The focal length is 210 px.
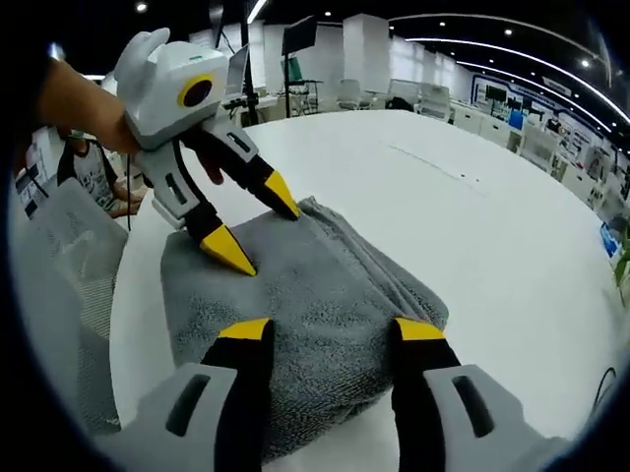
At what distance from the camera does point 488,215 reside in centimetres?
23.8

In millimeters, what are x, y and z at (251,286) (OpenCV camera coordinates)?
(-54, 40, 140)

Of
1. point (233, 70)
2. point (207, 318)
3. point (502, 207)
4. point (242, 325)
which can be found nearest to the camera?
point (242, 325)

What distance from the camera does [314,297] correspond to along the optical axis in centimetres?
13.0

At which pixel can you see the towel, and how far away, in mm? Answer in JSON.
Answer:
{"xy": [304, 296], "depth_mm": 132}

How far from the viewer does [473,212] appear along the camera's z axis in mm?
244

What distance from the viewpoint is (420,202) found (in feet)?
0.87

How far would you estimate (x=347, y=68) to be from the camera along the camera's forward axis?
11.357 feet

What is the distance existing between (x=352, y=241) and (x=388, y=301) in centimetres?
5.8

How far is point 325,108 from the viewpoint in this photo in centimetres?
281.2

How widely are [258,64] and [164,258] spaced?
16.322 ft

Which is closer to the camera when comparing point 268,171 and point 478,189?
point 268,171

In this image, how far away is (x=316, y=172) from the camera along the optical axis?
1.104ft

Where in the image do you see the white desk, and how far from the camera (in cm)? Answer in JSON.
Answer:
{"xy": [472, 225], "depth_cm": 22.4}

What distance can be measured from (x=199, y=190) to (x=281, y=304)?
10.5cm

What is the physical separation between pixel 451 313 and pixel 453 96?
7372mm

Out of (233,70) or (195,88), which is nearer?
(195,88)

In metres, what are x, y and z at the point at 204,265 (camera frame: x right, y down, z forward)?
(-0.099, 0.029, 0.147)

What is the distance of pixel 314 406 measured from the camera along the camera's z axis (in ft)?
0.24
